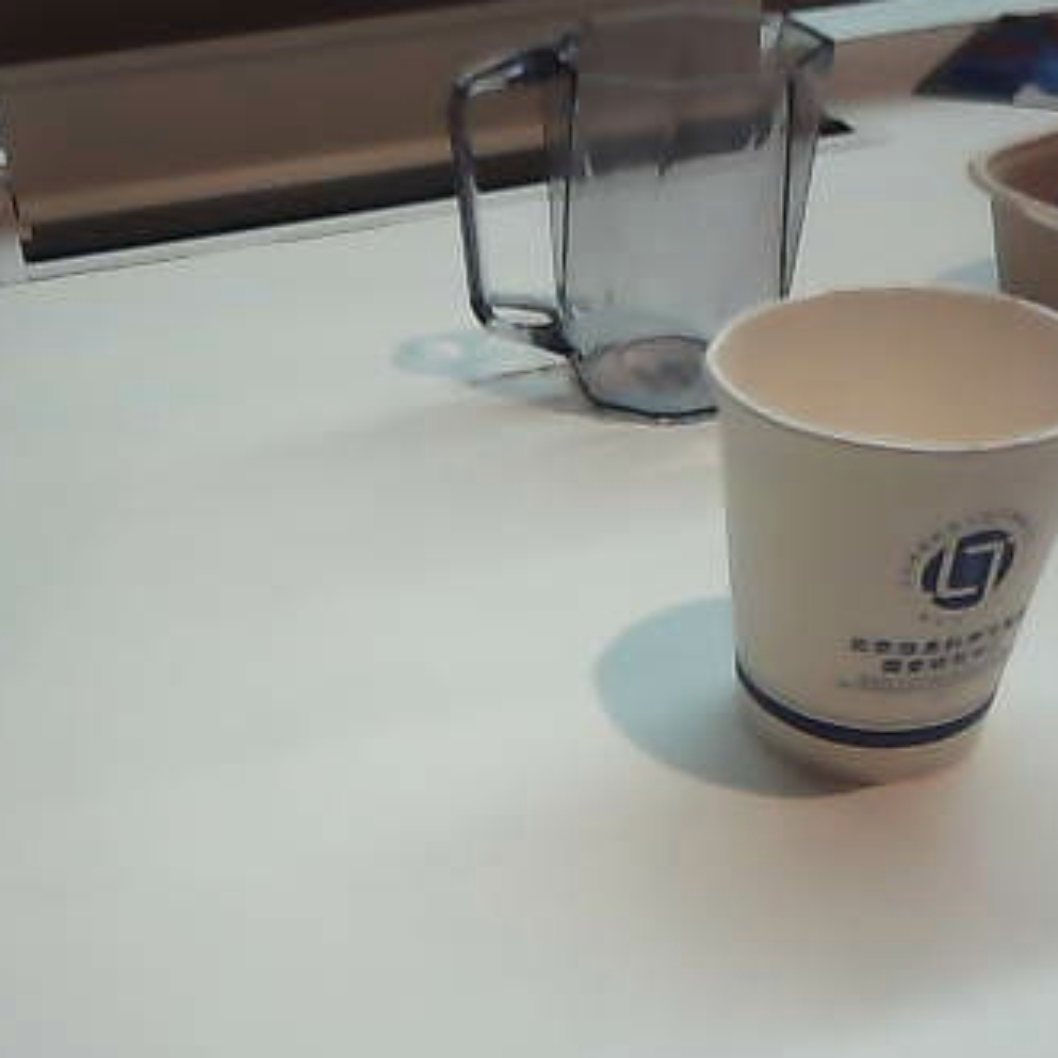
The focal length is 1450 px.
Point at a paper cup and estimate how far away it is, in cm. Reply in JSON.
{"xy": [915, 535], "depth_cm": 27.2}
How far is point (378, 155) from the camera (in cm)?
68.5
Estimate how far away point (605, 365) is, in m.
0.45
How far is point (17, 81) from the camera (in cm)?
64.0
